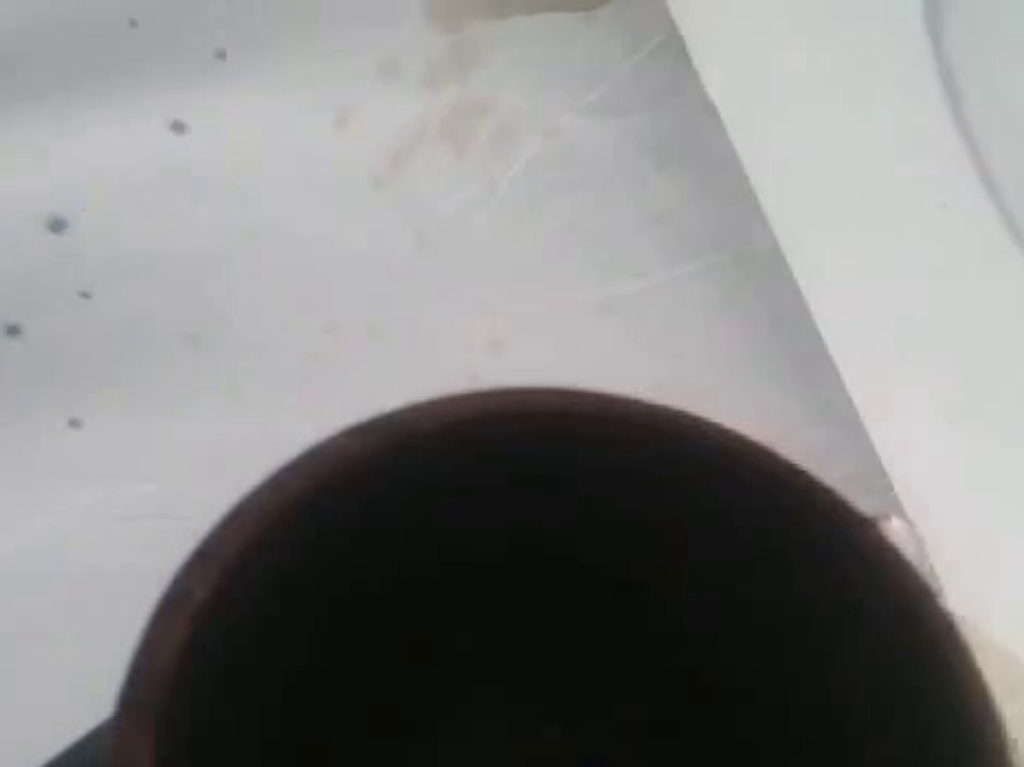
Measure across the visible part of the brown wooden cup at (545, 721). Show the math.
True size ≈ 7.0 cm
Endpoints: (117, 721), (998, 721)
Size in pixels = 998 − 117 = 881 px
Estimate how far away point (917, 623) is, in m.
0.091
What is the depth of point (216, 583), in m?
0.085
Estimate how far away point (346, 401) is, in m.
0.620
